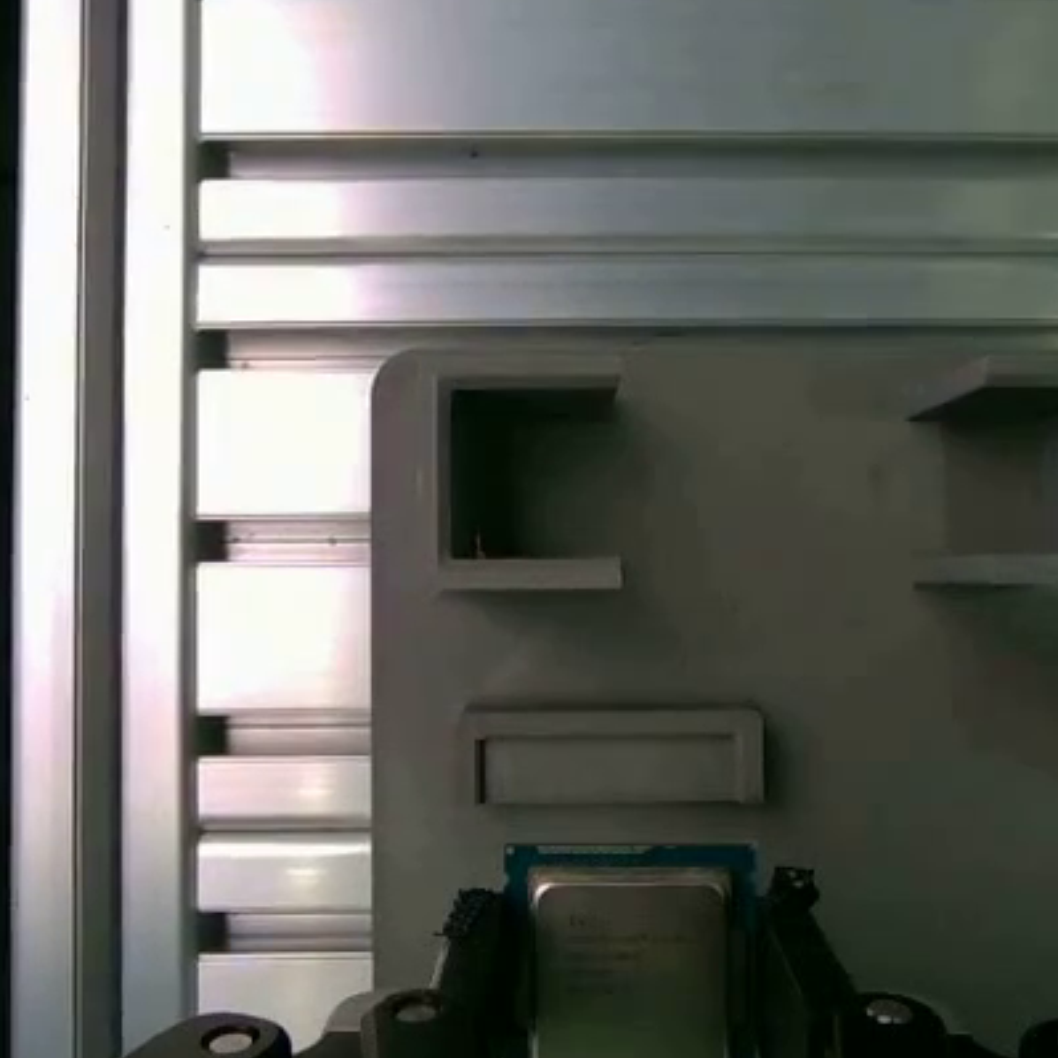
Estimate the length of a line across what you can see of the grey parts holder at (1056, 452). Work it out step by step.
True span ≈ 3.8 cm
Edge pixels: (1043, 358), (1048, 581)
Apparent span = √((1048 − 1043)² + (581 − 358)²) = 223 px
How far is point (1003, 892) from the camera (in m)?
0.210
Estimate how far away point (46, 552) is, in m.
0.216
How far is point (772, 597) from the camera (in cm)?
21.2
